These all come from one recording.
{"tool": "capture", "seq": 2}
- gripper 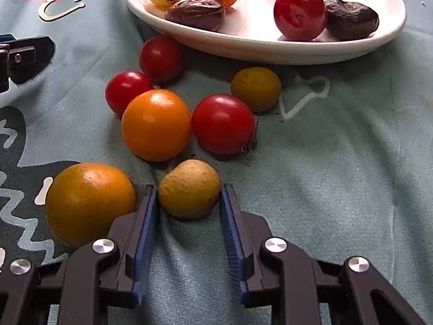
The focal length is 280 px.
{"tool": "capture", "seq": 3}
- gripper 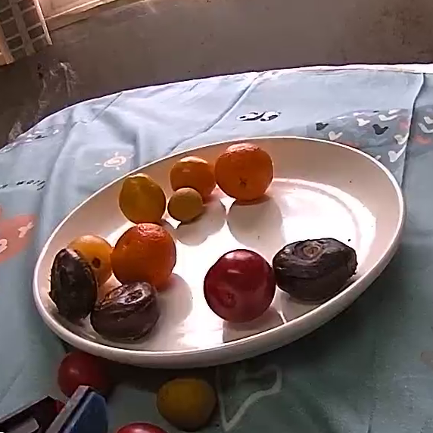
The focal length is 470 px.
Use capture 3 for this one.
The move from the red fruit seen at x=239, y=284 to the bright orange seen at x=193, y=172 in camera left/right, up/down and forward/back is 4.9cm to the left, 8.5cm up and 12.8cm forward.
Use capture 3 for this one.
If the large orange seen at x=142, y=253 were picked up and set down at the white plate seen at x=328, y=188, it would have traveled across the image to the right.
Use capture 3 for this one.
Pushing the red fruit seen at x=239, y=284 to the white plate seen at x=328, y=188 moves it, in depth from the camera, farther
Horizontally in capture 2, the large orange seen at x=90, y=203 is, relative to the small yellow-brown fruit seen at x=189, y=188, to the left.
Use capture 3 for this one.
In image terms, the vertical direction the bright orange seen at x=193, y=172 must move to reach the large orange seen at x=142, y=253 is down.
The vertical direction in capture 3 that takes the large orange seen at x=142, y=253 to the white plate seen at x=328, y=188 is up.
